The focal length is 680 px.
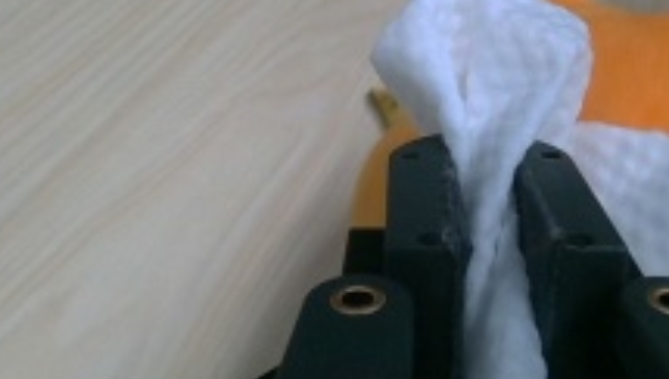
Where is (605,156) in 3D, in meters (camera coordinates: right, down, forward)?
(0.044, -0.005, 0.105)

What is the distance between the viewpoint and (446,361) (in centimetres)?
7.9

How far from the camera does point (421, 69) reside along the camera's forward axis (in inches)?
4.39

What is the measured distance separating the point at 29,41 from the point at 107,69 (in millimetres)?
32

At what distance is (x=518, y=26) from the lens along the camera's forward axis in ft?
0.358

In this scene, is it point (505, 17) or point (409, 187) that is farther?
point (505, 17)

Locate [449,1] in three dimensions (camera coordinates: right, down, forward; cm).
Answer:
(2.0, -3.2, 11.2)

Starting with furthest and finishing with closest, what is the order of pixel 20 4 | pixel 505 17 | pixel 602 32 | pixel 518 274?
pixel 20 4, pixel 602 32, pixel 505 17, pixel 518 274

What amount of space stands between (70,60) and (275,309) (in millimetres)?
122

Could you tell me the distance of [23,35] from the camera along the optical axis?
0.255 m

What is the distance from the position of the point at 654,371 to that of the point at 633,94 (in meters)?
0.067

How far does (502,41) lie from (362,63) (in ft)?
0.476

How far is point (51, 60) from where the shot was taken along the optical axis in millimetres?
248

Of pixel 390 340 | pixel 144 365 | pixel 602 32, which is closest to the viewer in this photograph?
pixel 390 340

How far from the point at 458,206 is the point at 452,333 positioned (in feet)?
0.067

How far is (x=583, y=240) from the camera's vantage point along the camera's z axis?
0.075 metres

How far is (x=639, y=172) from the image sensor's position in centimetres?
9.9

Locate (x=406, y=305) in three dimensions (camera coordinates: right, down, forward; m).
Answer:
(0.007, 0.012, 0.069)

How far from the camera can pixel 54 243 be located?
20.6 cm

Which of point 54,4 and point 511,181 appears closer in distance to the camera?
point 511,181

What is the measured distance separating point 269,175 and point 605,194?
5.35 inches

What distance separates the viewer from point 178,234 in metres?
0.209

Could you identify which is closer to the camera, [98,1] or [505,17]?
[505,17]
